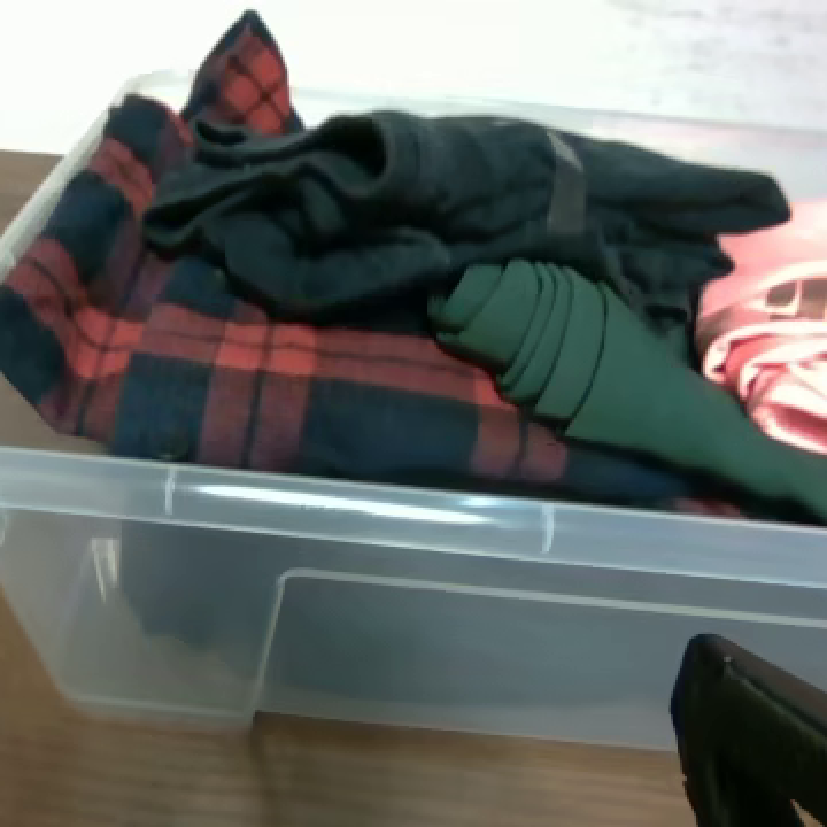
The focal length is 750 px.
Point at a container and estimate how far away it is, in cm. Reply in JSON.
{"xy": [230, 593], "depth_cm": 19.7}
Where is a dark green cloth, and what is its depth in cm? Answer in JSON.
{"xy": [536, 322], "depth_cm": 22.1}
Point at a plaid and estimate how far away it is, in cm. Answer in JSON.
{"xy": [157, 368], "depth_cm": 21.4}
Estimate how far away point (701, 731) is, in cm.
8.2
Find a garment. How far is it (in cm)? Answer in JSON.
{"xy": [348, 210], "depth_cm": 21.2}
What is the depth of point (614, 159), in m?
0.238
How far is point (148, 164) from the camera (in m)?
0.282
